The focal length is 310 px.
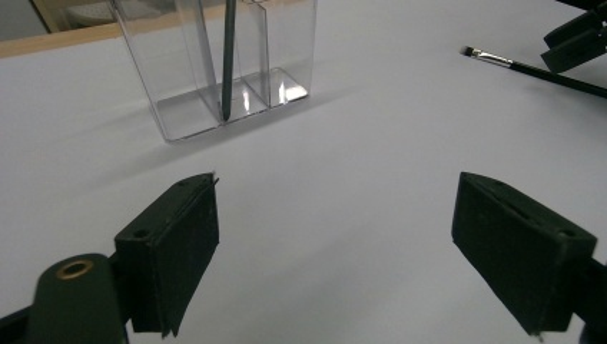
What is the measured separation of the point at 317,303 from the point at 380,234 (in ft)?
0.183

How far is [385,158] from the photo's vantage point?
22.8cm

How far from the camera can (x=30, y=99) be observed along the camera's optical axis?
25.9 cm

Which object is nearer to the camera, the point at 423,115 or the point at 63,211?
the point at 63,211

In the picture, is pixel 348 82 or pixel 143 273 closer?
pixel 143 273

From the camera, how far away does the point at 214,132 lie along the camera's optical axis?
24.0 cm

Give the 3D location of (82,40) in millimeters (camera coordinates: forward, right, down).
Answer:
(370, -266, -157)

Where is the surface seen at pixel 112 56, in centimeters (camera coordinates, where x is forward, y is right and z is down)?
(31.1, -19.3, -11.6)

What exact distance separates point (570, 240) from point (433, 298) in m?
0.113

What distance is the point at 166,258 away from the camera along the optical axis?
67 mm

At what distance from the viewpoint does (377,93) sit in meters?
0.284

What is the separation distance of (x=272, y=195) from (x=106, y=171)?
115mm

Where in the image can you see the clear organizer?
(216,65)

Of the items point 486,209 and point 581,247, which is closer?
point 581,247

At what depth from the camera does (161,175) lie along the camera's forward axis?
20.8 cm

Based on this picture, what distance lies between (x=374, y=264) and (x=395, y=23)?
333 millimetres

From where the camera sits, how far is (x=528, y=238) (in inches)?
2.67

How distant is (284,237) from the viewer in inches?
7.12
